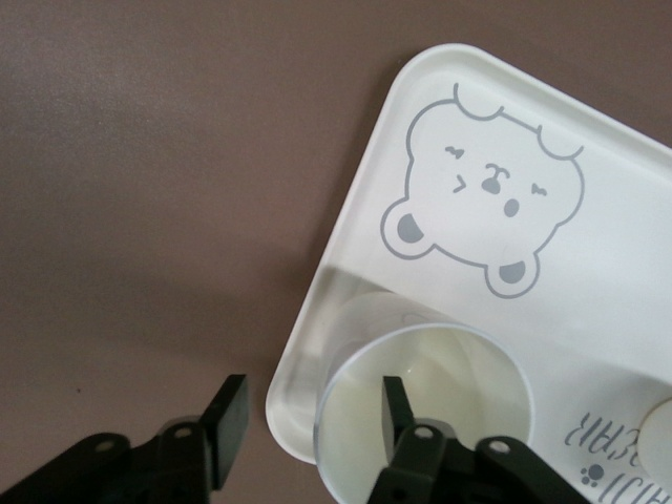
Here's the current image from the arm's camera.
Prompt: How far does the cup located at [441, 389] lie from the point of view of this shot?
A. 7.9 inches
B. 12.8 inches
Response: A.

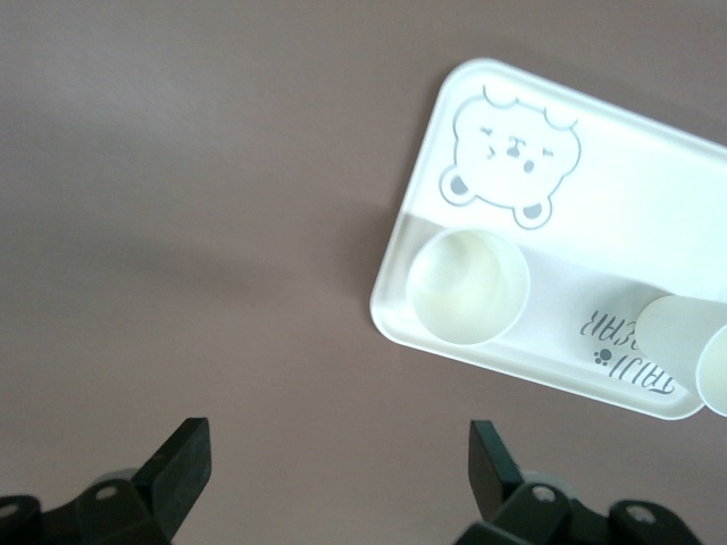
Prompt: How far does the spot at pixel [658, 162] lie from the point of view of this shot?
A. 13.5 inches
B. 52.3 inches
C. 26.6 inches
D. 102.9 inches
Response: A.

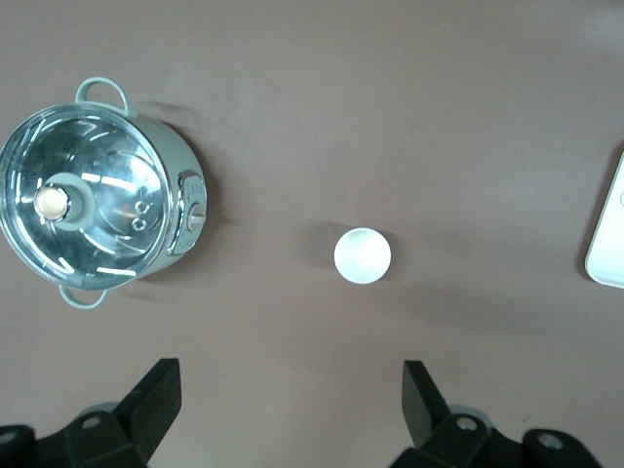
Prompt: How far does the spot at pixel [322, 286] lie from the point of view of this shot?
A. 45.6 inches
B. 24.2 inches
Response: B.

